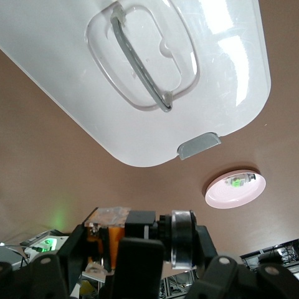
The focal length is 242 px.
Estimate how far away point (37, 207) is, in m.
0.68
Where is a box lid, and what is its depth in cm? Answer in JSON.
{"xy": [141, 124], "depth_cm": 31.3}
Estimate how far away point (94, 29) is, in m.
0.23
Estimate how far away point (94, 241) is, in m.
0.14
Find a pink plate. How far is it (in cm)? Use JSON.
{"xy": [235, 189], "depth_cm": 72.1}
